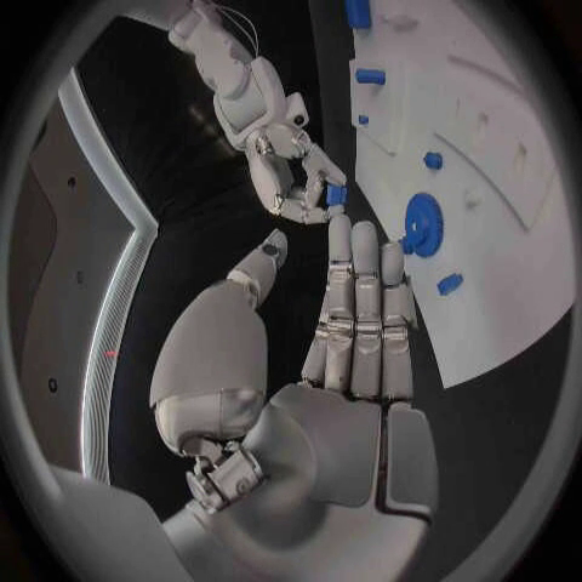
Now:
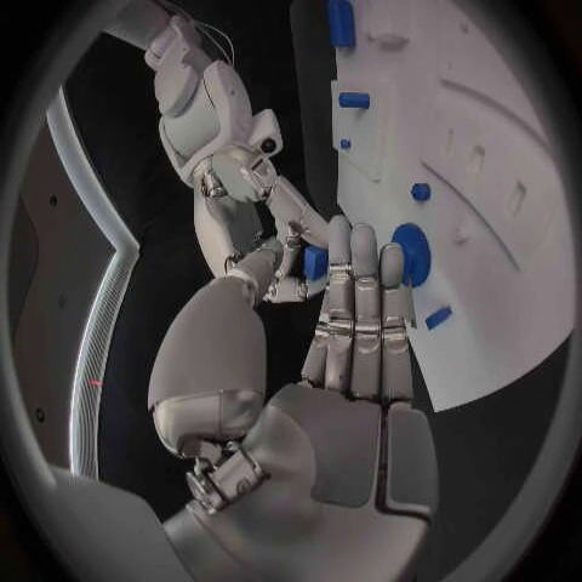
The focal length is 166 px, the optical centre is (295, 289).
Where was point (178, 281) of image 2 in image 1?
[196, 258]
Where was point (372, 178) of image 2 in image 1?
[388, 151]
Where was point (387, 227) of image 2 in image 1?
[402, 198]
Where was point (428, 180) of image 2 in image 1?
[439, 149]
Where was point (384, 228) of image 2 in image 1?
[399, 199]
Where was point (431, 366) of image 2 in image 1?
[441, 337]
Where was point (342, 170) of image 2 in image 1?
[360, 146]
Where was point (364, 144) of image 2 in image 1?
[380, 119]
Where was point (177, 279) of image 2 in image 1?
[195, 256]
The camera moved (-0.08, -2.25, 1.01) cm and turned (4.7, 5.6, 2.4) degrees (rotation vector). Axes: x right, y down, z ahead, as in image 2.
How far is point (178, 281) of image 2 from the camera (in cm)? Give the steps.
Match in image 1: (196, 258)
Lens distortion: too large to triangulate
Estimated depth ≈ 112.7 cm
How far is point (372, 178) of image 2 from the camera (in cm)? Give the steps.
Match in image 1: (388, 151)
Lens distortion: too large to triangulate
Estimated depth ≈ 20.1 cm
